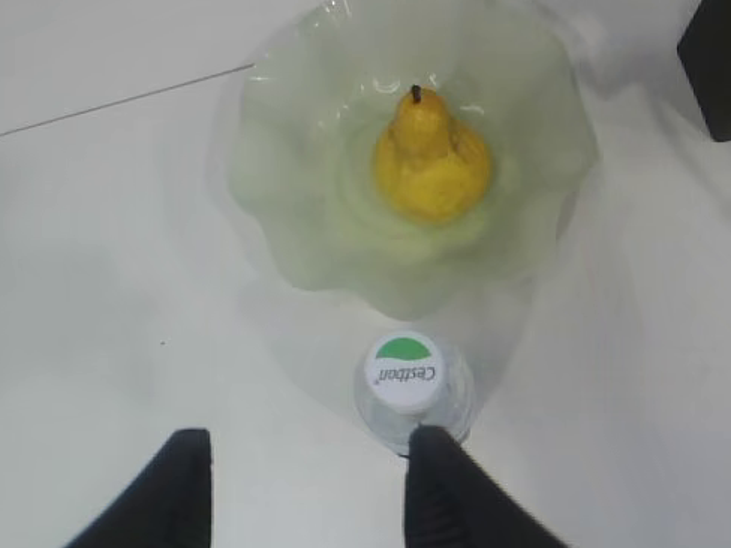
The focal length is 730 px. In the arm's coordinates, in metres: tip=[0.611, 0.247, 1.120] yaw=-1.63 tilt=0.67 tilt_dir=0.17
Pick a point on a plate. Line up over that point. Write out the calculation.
Plate: pixel (292, 207)
Spot straight below the gripper: (398, 498)
Error right in the picture ~ -0.061 m
Error up in the picture ~ 0.181 m
Picture right, in the arm's axes = (cos(yaw), sin(yaw)) = (cos(-1.63), sin(-1.63)) = (-0.059, -0.998)
Picture up, in the arm's axes = (-sin(yaw), cos(yaw)) = (0.998, -0.059)
Move = error right * picture right + error up * picture up = -0.061 * (-0.059, -0.998) + 0.181 * (0.998, -0.059) = (0.184, 0.050) m
New position = tip + move = (0.611, 0.247) + (0.184, 0.050) = (0.795, 0.297) m
Distance to move = sqrt(0.184**2 + 0.050**2) = 0.191 m
Lined up before the move (within 0.02 m)? 0.191 >= 0.02, so no
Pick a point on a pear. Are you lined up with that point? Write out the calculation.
Pear: pixel (430, 160)
Spot straight below the gripper: (398, 498)
Error right in the picture ~ 0.028 m
Error up in the picture ~ 0.187 m
Picture right, in the arm's axes = (cos(yaw), sin(yaw)) = (cos(-1.63), sin(-1.63)) = (-0.059, -0.998)
Picture up, in the arm's axes = (-sin(yaw), cos(yaw)) = (0.998, -0.059)
Move = error right * picture right + error up * picture up = 0.028 * (-0.059, -0.998) + 0.187 * (0.998, -0.059) = (0.185, -0.039) m
New position = tip + move = (0.611, 0.247) + (0.185, -0.039) = (0.796, 0.208) m
Distance to move = sqrt(0.185**2 + (-0.039)**2) = 0.189 m
Lined up (within 0.02 m)? 0.189 >= 0.02, so no
